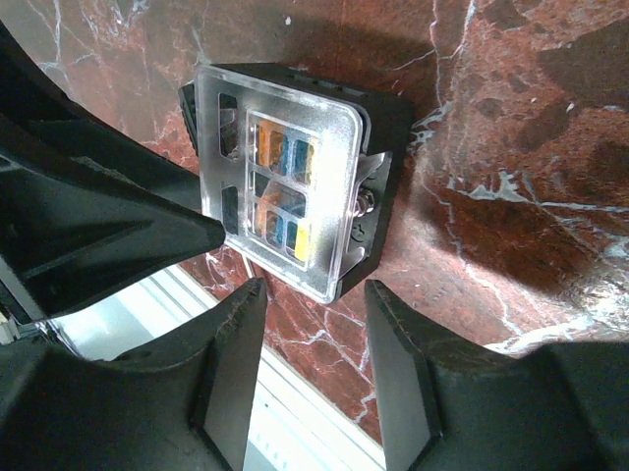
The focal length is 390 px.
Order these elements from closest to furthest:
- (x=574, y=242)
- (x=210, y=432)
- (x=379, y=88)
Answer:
(x=210, y=432)
(x=574, y=242)
(x=379, y=88)

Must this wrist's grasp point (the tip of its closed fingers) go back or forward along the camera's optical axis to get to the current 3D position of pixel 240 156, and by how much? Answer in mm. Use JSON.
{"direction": "forward", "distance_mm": 19}

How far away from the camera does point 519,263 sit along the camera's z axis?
14.2 centimetres

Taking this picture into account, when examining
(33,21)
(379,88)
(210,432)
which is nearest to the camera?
(210,432)

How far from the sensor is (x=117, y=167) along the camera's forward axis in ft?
0.600

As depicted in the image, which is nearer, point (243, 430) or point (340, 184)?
point (243, 430)

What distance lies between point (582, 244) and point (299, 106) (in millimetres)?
107

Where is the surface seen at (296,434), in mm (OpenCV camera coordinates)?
(-16, 148, 290)

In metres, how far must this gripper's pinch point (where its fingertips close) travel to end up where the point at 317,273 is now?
0.015

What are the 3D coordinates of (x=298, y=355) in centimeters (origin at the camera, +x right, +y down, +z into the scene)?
(-1.3, 7.8, 25.7)

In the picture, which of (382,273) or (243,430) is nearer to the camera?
(243,430)

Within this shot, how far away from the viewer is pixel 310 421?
27.3 cm

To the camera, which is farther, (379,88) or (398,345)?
(379,88)

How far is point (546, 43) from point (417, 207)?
0.071 m

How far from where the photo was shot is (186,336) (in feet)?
0.283

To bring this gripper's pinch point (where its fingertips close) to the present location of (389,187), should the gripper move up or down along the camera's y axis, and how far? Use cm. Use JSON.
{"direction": "up", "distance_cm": 3.9}

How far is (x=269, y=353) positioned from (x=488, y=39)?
0.233 meters

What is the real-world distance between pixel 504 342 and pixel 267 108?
134mm

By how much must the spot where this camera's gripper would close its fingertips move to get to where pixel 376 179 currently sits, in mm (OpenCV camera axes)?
(29, -41, 0)

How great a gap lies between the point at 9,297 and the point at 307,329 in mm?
151

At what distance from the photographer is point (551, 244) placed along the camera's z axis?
0.133 m

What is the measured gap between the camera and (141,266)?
16.7 centimetres

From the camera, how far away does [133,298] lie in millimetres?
425

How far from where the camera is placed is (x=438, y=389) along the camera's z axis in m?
0.060

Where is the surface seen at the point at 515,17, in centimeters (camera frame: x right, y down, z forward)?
(6.1, -6.8, 11.7)

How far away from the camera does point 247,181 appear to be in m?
0.171

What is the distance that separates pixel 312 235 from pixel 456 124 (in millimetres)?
69
